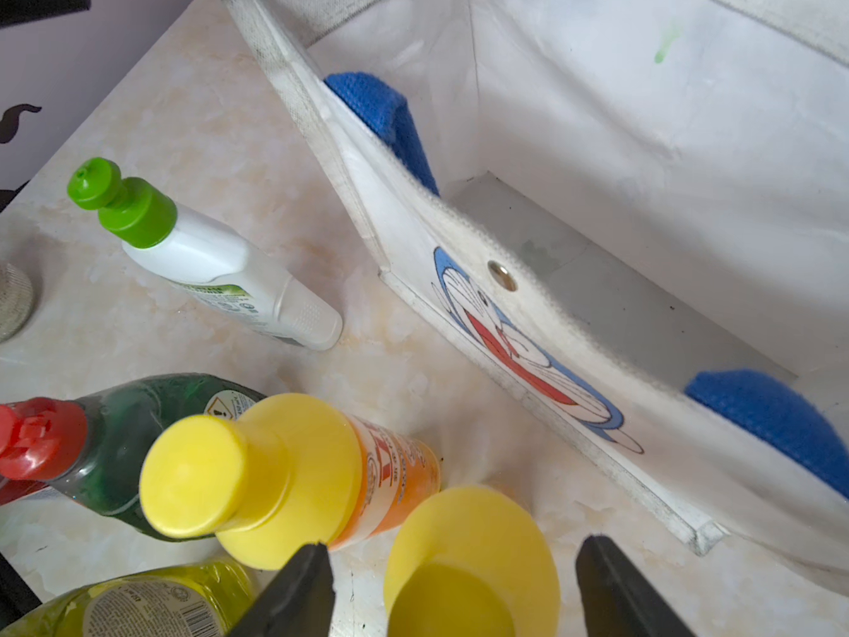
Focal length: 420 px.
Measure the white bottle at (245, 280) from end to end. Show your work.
True size ≈ 19.8 cm
Opposite edges: (70, 181), (340, 334)
Size in pixels = √((340 - 70)² + (334 - 181)²) = 310 px
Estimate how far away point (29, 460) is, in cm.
16.4
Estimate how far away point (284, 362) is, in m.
0.377
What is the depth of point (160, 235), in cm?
22.4
